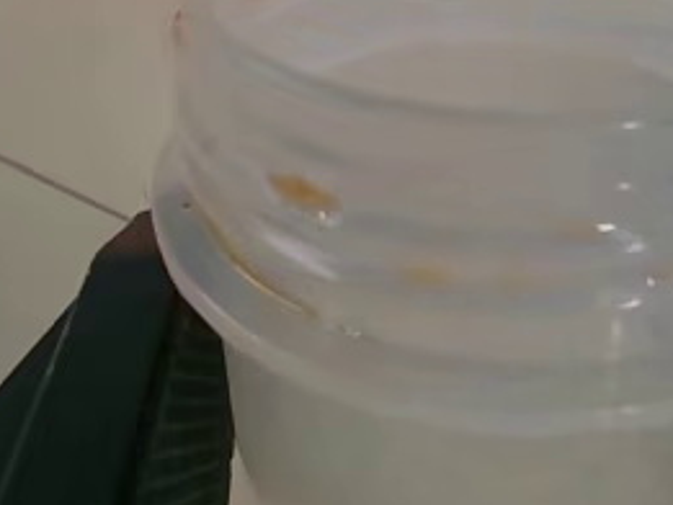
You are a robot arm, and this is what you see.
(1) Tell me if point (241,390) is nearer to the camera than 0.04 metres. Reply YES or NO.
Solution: NO
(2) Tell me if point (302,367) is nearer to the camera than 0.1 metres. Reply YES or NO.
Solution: YES
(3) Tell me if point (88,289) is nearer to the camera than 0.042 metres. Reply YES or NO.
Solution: NO
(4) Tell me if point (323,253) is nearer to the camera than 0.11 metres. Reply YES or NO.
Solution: YES
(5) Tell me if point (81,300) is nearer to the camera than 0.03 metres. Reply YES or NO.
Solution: NO
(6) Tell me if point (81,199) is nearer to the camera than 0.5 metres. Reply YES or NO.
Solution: YES
